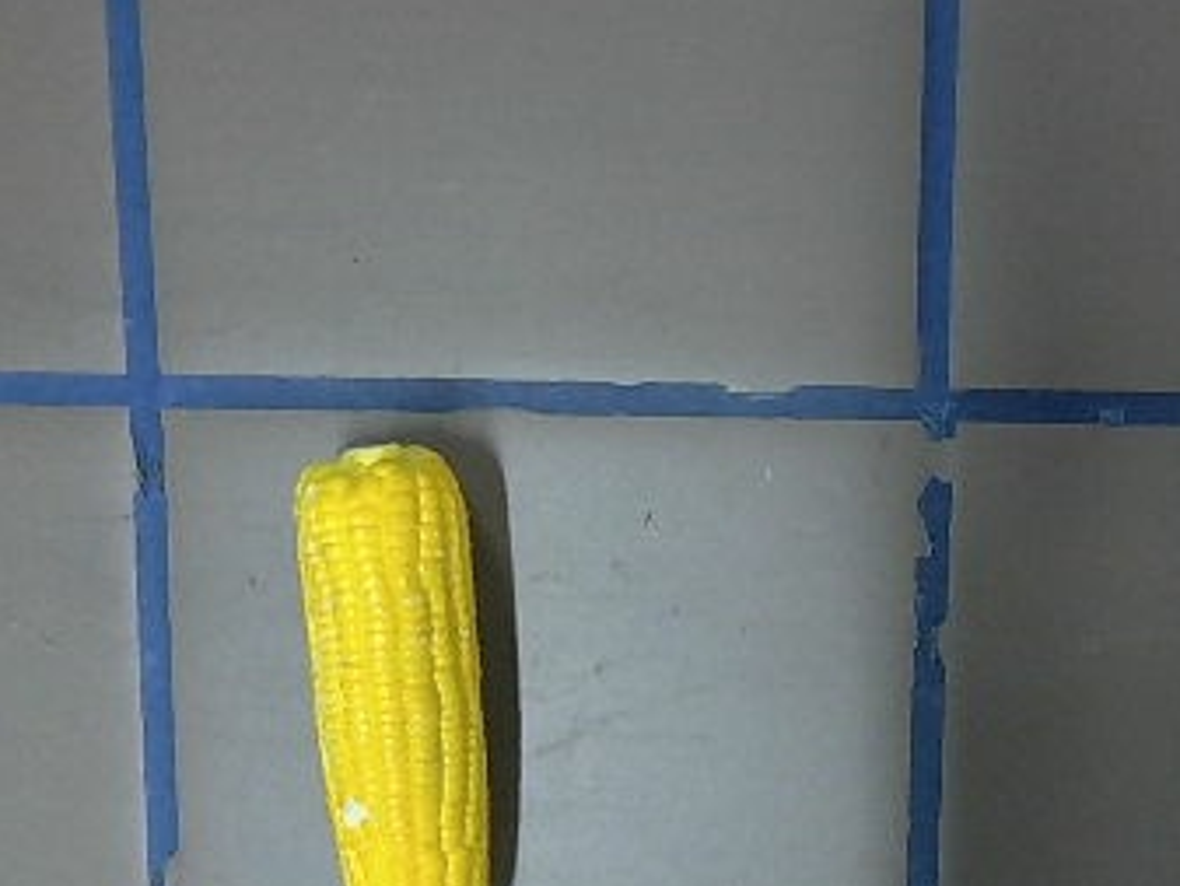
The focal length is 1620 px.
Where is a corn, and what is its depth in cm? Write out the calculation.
Location: (390, 597)
Edges: (323, 756), (483, 742)
Size in pixels = sqrt((483 - 323)**2 + (756 - 742)**2) = 161 px
Physical size ~ 4.5 cm
Distance from the camera = focal length * physical size / size in pixels = 1620 * 4.5 / 161 = 45.3 cm
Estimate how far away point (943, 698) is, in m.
0.50
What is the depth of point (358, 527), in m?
0.46
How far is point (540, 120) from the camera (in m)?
0.48
